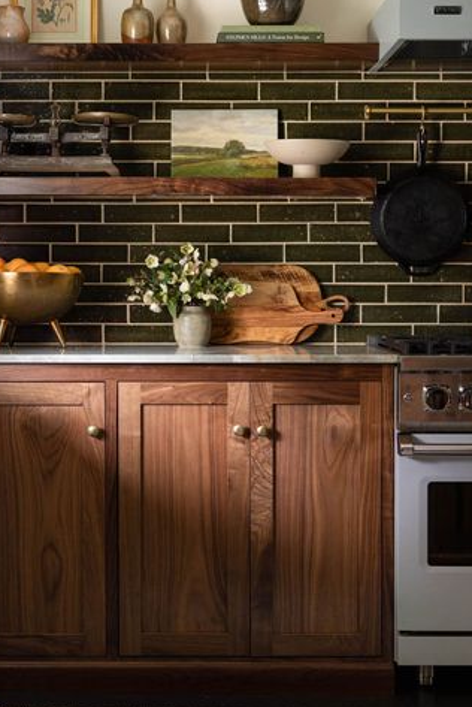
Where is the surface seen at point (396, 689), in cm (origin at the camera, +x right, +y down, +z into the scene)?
(45, 95, 321)

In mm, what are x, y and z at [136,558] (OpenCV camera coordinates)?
(-278, 571, 3133)

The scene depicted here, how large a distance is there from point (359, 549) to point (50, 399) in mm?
964

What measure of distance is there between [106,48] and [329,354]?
3.84 ft

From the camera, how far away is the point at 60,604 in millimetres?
3133

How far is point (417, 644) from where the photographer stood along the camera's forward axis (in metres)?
3.15

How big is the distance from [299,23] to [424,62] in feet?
1.41

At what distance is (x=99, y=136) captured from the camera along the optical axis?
345 cm

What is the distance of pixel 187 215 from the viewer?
3656 millimetres

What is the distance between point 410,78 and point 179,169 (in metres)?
0.82

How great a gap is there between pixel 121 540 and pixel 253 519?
373 millimetres

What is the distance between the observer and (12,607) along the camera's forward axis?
10.3ft

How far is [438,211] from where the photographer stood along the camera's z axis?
3.60m

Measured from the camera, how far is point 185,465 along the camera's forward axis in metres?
3.13

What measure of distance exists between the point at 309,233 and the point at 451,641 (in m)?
1.35

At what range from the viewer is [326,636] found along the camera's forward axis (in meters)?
3.17

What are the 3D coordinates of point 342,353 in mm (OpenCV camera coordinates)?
(311, -1, 3250)

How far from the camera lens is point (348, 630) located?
10.4 feet
